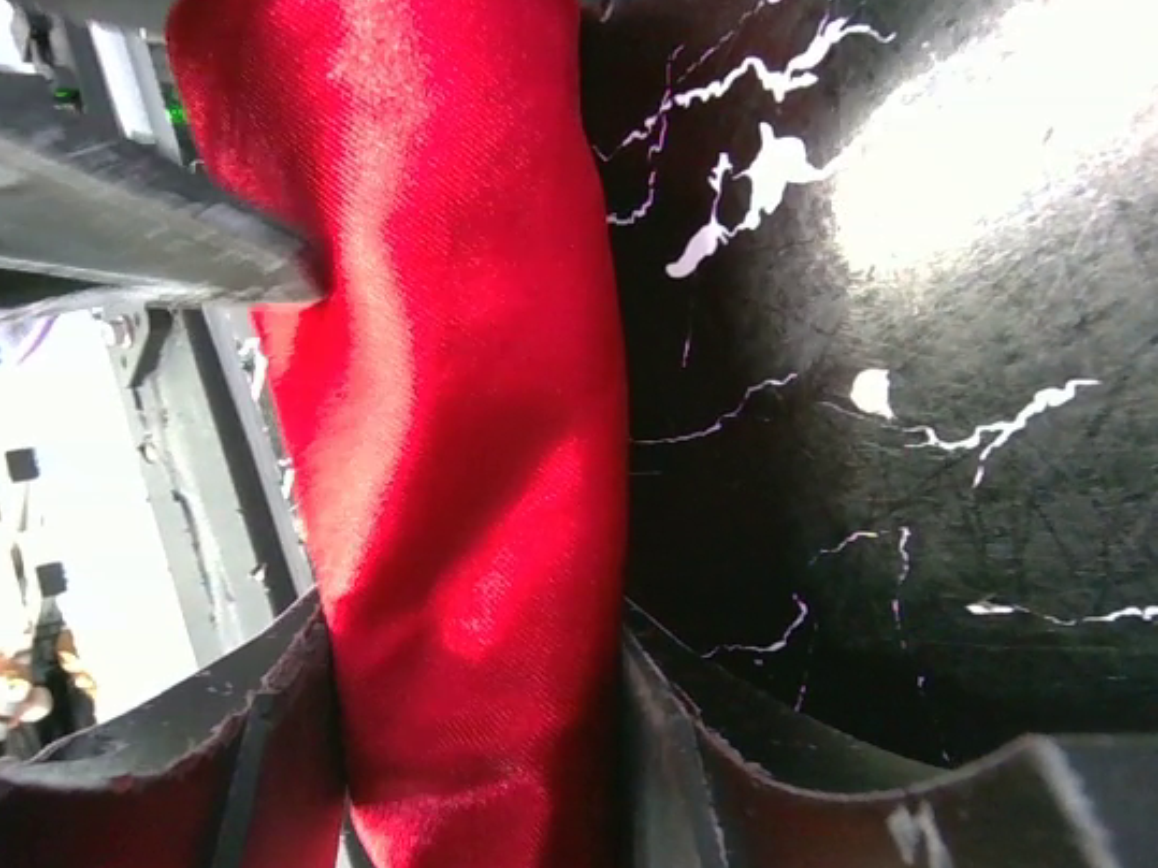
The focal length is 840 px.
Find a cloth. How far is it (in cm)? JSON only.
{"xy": [392, 99], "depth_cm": 10.1}
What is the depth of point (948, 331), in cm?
9.4
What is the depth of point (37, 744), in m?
1.005
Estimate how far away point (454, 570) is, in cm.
11.2
